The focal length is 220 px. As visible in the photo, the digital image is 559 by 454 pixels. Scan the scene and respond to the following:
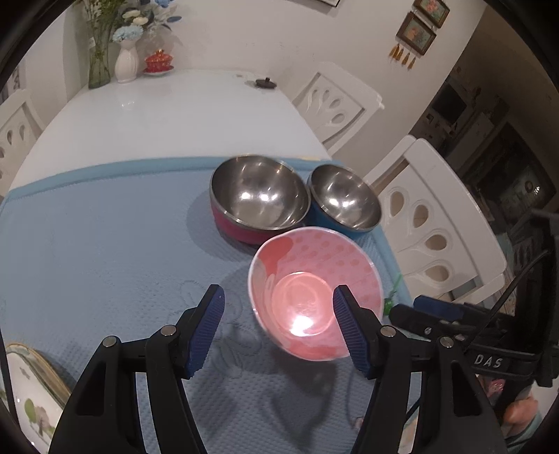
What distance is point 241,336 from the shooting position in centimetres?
20.4

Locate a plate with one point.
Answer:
[24, 394]

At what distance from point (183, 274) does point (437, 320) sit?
0.24 m

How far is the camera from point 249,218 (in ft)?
0.89

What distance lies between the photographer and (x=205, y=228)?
0.26 meters

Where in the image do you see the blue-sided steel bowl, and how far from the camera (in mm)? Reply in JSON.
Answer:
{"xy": [344, 204], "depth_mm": 318}

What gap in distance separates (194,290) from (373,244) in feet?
0.92

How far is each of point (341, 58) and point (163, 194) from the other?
977 mm

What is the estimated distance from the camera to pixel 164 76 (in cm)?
51.8

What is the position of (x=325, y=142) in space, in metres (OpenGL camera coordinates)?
(0.145, 0.277, -0.605)

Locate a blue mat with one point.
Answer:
[87,244]

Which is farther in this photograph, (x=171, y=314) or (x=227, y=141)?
(x=227, y=141)

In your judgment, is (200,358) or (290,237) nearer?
(200,358)

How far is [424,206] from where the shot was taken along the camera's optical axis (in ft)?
1.19

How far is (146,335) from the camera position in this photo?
0.17 m

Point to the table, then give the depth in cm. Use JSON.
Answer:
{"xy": [175, 115], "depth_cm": 39.1}

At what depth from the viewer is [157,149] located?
1.037 feet

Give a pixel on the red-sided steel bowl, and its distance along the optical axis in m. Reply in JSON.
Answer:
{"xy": [257, 201], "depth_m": 0.277}

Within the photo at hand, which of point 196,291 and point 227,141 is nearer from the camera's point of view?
point 196,291

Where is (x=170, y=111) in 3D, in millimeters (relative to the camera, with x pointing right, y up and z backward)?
(-250, 282, -396)

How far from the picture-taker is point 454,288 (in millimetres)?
299

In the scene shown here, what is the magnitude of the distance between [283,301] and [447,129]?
475.2cm
